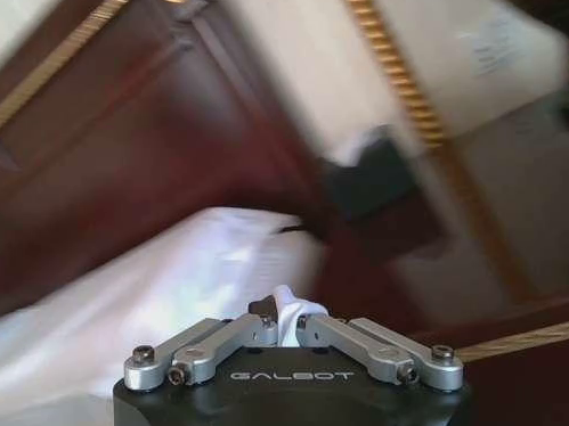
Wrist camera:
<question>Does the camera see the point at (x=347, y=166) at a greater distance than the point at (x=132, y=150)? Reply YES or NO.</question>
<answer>NO</answer>
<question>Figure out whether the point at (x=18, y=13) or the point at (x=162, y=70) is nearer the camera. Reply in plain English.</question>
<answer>The nearer one is the point at (x=162, y=70).</answer>
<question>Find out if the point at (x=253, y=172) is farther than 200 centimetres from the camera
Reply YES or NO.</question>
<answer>NO</answer>
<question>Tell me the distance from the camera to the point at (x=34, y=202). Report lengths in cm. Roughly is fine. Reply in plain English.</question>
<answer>Its depth is about 100 centimetres.</answer>
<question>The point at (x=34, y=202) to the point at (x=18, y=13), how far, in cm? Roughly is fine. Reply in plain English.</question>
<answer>Around 43 centimetres, point to point.</answer>
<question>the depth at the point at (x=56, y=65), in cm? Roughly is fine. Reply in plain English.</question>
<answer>About 84 centimetres.</answer>
